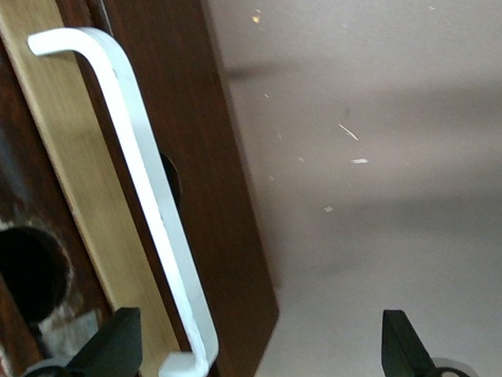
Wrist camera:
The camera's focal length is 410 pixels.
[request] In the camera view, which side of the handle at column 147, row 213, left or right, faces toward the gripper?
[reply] right
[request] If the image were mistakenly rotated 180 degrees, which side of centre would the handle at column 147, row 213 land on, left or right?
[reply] right
